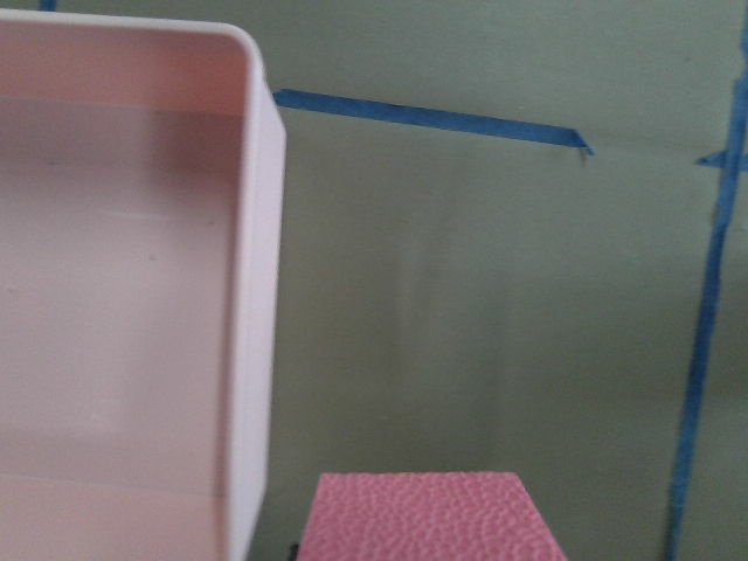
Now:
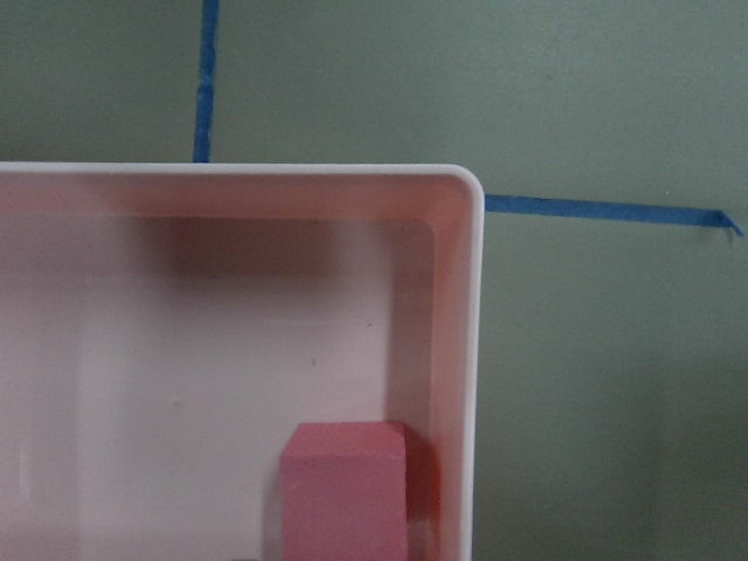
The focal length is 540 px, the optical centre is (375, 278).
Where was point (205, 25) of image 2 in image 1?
out of view
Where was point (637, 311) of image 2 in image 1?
[482, 227]
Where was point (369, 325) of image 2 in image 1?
[210, 224]
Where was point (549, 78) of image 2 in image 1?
out of view
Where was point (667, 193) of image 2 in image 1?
[522, 108]
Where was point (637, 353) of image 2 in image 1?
[479, 270]
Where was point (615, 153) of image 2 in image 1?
[472, 63]
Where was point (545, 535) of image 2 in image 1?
[374, 446]
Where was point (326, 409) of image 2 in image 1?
[162, 307]
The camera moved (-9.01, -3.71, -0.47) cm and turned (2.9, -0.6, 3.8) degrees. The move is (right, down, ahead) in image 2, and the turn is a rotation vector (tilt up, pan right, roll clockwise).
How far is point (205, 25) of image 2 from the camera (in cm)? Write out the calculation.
In image 1: out of view, so can't triangulate
Depth by eye ≈ 32.5 cm
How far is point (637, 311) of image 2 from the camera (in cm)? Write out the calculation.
In image 1: (482, 227)
Lens distortion: small
Without the rotation = (482, 227) rotated by (-2.9, 0.6, -3.8) degrees = (485, 247)
Parallax in x = 485 − 637 = -152 px
Pixels from centre = 485 − 375 = 110 px
Depth = (focal length × move right − pixels from centre × move ahead) / parallax = (540 × (-9.01) − 110 × (-0.47)) / (-152) = (-4865.4 − (-51.7)) / (-152) = -4813.7 / (-152) = 31.7 cm
